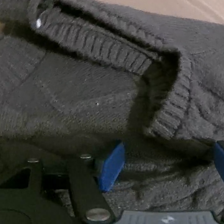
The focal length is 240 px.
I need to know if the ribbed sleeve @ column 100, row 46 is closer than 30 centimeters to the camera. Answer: yes
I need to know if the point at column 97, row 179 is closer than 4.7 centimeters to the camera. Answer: no
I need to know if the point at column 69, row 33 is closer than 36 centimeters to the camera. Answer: yes
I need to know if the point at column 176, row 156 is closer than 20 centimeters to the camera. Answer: yes
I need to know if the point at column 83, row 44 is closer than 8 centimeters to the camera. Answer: no
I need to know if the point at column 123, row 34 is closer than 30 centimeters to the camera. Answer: yes
